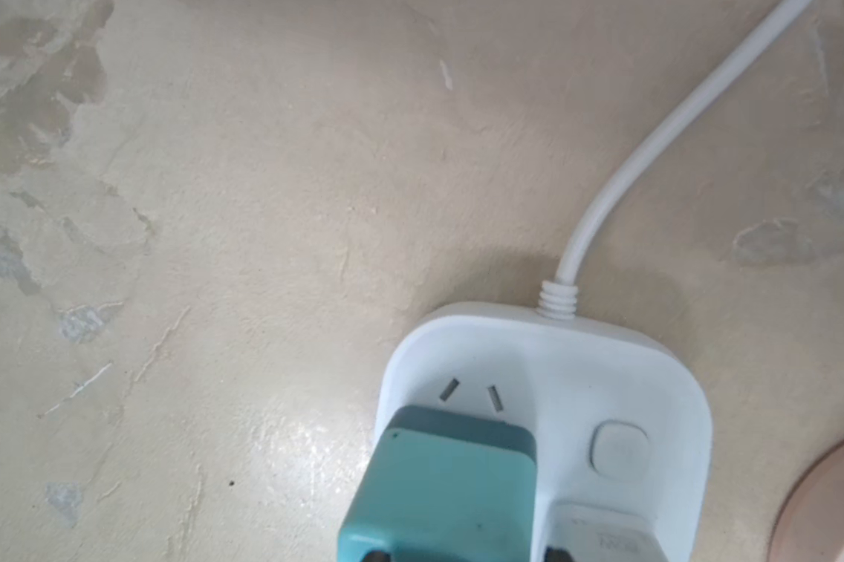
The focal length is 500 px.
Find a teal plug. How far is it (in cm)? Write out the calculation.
Location: (443, 504)
Edges: (350, 506), (531, 542)
Apparent size = √((531 − 350)² + (542 − 506)²) = 185 px
True size ≈ 3.9 cm
Distance = focal length × true size ÷ apparent size = 500 × 3.9 ÷ 185 = 10.5 cm
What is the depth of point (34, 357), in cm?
19.4
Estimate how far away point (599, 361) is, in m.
0.14
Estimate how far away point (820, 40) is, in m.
0.15
